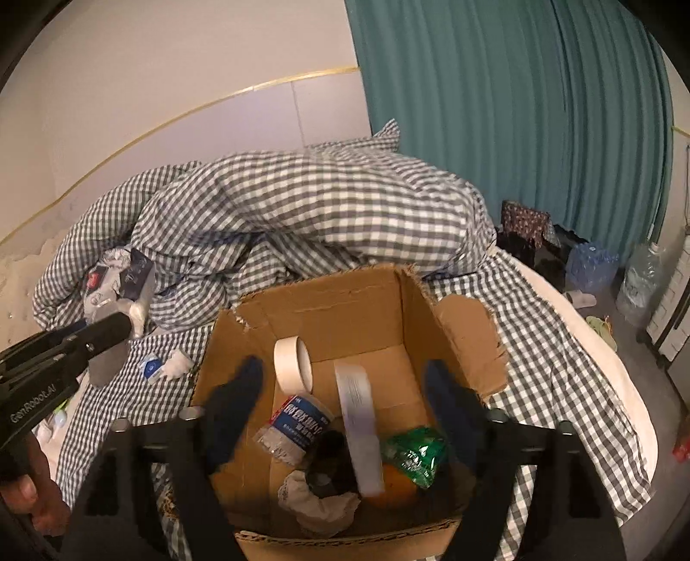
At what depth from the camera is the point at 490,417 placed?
0.255 feet

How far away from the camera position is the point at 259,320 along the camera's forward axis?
0.357 m

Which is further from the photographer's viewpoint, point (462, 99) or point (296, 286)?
point (462, 99)

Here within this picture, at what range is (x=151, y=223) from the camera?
0.428m

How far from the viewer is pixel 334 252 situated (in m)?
0.377

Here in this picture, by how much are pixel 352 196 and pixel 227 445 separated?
0.302 m

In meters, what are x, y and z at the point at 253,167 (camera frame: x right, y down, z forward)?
(-0.137, -0.183, 0.355)

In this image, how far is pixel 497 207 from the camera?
5.249 feet

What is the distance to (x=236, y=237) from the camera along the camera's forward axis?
19.21 inches

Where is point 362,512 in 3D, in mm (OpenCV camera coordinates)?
(18, 243, 215)

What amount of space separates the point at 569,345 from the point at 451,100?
144.1 centimetres

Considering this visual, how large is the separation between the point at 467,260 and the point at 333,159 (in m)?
0.268

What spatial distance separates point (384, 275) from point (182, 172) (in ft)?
1.967

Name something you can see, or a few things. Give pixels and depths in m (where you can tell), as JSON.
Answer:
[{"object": "white strip", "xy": [361, 427]}, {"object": "tape roll", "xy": [294, 362], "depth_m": 0.317}, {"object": "blue-labelled packet", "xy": [298, 423], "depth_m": 0.269}, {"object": "green packet", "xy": [414, 453], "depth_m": 0.219}, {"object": "box", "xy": [345, 303], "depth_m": 0.351}]

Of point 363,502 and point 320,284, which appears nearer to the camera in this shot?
point 363,502

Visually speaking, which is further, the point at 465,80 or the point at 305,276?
the point at 465,80

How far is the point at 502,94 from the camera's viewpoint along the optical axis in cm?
110.1

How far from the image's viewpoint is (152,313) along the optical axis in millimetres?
522
